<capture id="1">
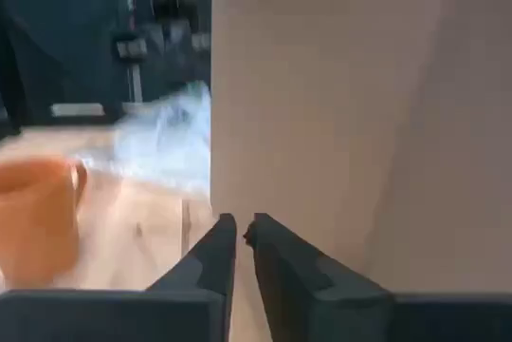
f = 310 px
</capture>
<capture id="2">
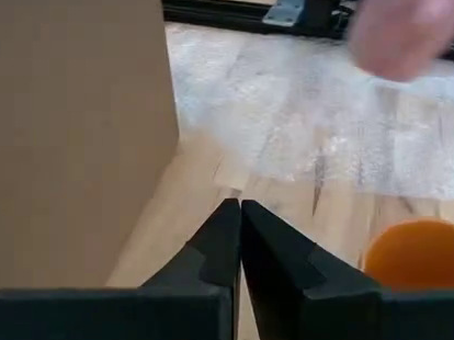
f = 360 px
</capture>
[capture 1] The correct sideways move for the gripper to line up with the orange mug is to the left.
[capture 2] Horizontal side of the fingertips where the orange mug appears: right
